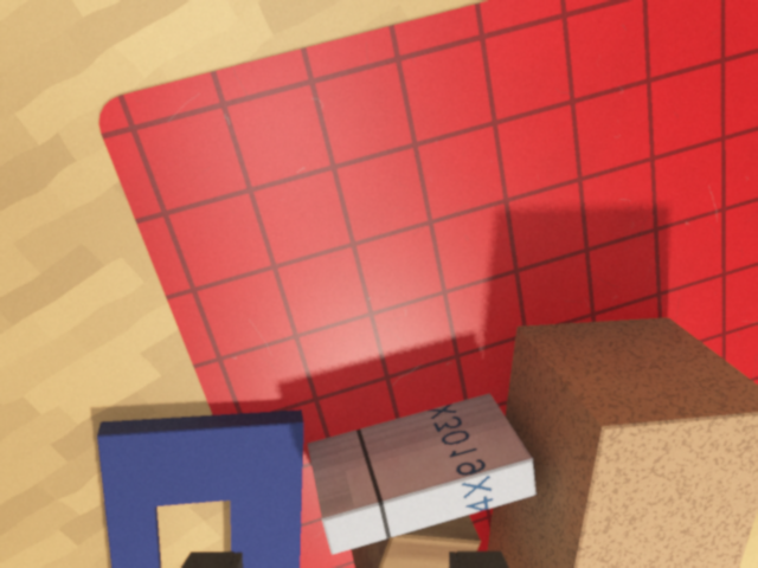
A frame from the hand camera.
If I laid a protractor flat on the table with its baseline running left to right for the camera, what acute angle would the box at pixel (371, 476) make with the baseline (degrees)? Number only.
10
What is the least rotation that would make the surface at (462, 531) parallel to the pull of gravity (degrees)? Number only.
0
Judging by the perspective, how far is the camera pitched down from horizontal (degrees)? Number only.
64
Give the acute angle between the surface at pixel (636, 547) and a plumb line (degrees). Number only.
90
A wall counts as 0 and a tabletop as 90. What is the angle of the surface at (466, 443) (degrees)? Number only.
0
